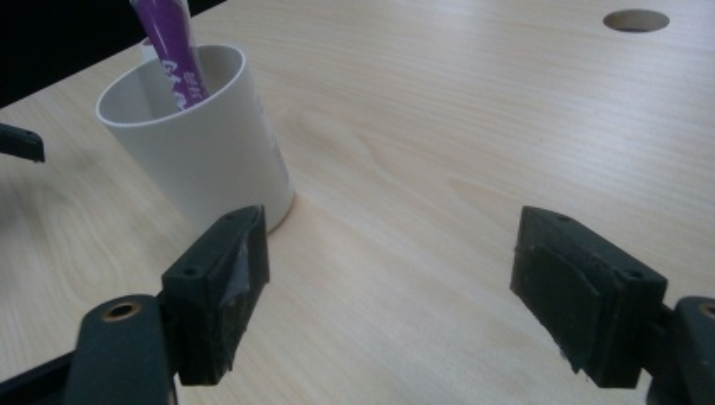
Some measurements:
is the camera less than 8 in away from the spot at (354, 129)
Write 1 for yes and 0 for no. 0
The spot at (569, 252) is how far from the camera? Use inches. Looking through the camera, the spot at (569, 252) is about 3.0 in away.
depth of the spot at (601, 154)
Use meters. The spot at (601, 154) is at a depth of 0.230 m.
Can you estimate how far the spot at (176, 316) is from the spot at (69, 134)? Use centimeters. Straight-line distance, the spot at (69, 134) to the spot at (176, 316): 41.2 cm.
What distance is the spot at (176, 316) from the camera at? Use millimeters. The spot at (176, 316) lies at roughly 67 mm from the camera.
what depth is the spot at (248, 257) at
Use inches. The distance between the lens and the spot at (248, 257) is 3.3 in.
